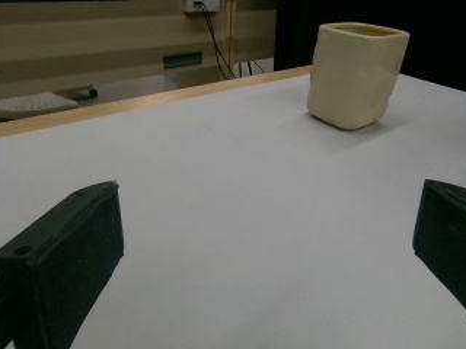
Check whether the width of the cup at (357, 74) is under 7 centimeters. no
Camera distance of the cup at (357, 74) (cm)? 33.7 centimeters
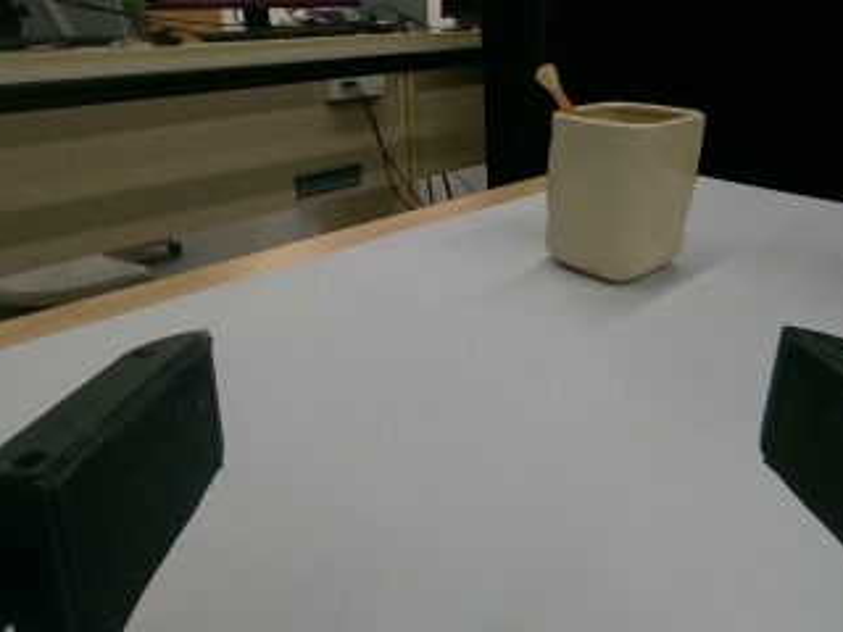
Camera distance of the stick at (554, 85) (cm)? 37.2 centimeters
